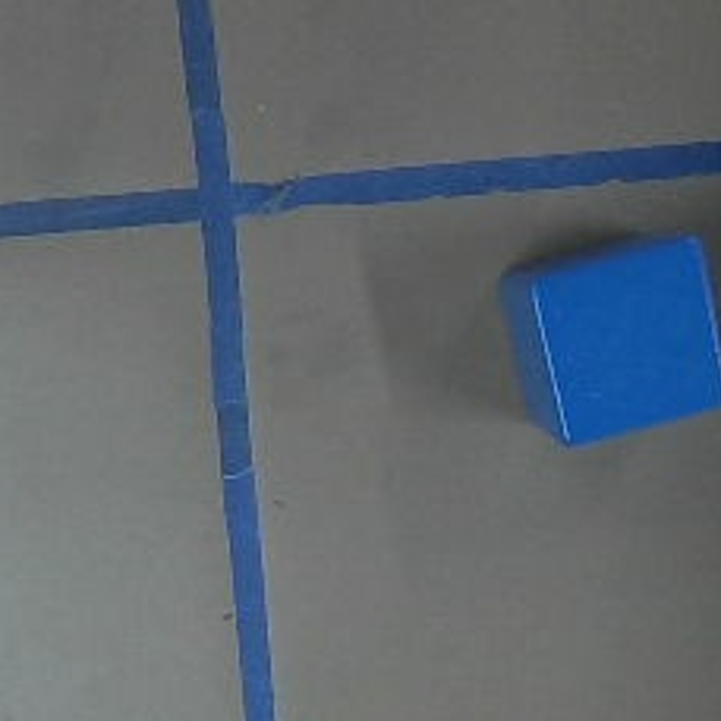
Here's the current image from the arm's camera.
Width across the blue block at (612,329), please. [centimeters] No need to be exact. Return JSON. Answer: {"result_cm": 6}
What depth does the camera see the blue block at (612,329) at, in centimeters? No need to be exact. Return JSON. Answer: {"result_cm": 41}
